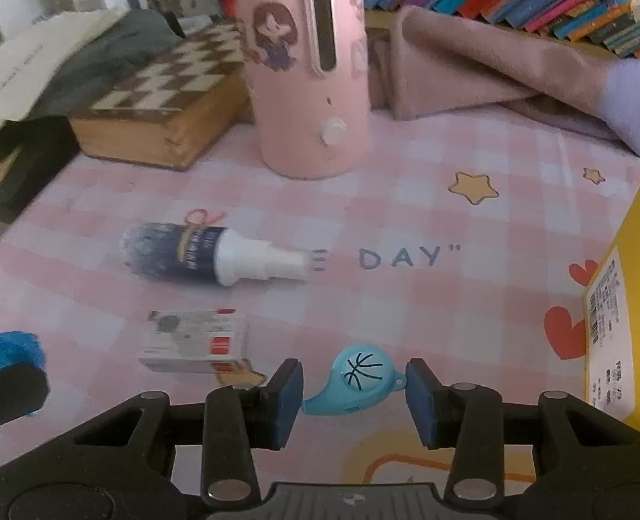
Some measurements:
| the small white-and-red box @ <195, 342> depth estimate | 20.2 cm |
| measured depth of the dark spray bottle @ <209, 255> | 22.0 cm |
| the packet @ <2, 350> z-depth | 12.0 cm |
